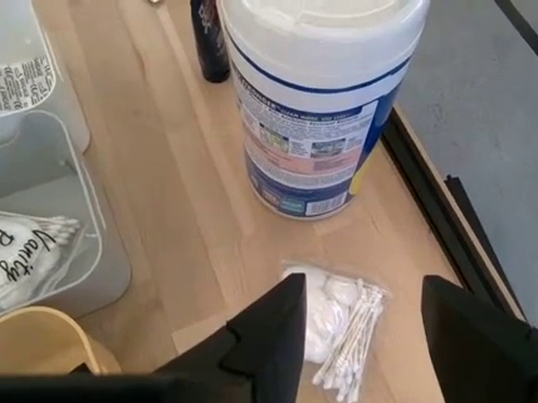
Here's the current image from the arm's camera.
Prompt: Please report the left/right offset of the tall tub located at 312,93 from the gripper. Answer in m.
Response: About 0.019m to the left.

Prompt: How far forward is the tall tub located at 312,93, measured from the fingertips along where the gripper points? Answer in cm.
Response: About 11.8cm, forward only.

